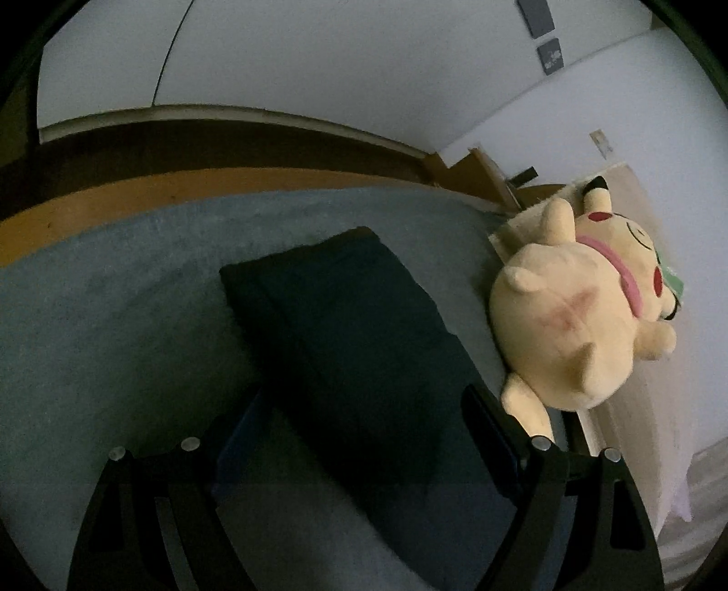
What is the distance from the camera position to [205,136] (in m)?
0.616

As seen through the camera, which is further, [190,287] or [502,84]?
[502,84]

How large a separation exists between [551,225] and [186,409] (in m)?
0.309

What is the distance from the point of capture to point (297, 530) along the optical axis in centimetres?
8.7

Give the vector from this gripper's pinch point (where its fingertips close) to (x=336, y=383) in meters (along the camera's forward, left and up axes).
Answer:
(-0.013, 0.013, 0.002)

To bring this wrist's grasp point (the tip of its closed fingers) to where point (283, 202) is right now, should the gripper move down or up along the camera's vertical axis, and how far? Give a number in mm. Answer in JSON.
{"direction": "up", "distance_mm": 101}

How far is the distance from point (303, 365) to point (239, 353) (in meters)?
0.029

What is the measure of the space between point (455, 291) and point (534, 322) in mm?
74

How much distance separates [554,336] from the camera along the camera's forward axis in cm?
18.0

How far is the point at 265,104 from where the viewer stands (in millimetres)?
628

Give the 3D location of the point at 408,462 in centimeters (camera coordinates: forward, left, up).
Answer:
(11.9, -2.0, -7.4)

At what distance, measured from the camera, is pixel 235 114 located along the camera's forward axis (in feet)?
2.038

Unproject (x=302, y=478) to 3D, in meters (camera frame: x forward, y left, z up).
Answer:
(0.100, 0.027, -0.072)

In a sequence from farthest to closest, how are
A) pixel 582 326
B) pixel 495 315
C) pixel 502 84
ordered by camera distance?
pixel 502 84, pixel 495 315, pixel 582 326

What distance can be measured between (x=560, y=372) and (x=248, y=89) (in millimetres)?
892

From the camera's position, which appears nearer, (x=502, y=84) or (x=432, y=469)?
(x=432, y=469)

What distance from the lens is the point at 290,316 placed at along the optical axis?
4.70 inches

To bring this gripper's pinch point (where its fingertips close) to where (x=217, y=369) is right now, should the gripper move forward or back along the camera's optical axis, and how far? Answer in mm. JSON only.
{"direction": "back", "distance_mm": 27}

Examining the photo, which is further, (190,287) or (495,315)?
(495,315)

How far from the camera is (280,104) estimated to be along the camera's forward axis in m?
0.650

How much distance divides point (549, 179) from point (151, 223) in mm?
1424

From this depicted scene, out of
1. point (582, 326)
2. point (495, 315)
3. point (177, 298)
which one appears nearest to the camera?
point (177, 298)

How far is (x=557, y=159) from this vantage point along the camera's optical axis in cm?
92.5

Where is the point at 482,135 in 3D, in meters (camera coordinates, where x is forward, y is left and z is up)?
(1.085, -0.561, 0.837)

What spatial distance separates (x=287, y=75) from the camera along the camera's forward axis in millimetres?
557

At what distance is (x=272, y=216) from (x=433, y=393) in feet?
0.440

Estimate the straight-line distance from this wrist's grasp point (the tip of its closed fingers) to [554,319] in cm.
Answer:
15.9
